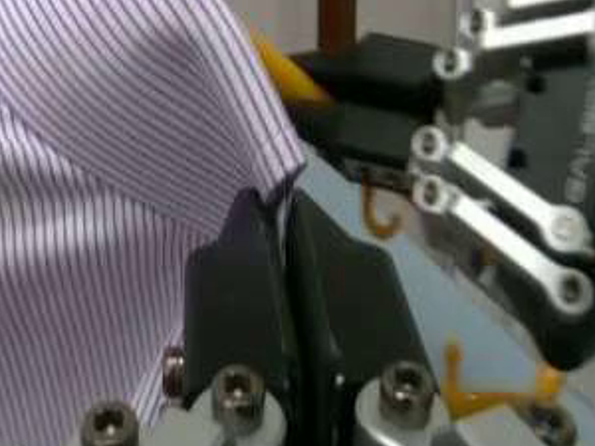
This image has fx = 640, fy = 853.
Estimate the distance between the camera and the spot at (369, 139). I need it in inches. Format: JSON
=> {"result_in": 8.8}
Tell me the distance from the camera to the spot at (338, 113). I need it in inches. Format: JSON
=> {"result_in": 9.1}
what depth is the spot at (455, 177) at
I need it in inches. Format: JSON
=> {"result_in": 8.0}
how far behind the spot at (528, 232), depth-wise, is the spot at (336, 147), in inches? Format: JSON
=> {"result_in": 1.4}
camera to the spot at (395, 167) distance pls
I need it in inches. Format: JSON
=> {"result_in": 8.7}
How much distance separates the camera from the spot at (473, 234), in inches? Format: JSON
=> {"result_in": 7.7}
What distance separates the spot at (528, 232) from the spot at (338, 113), in inches? Format: JSON
=> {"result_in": 2.8}
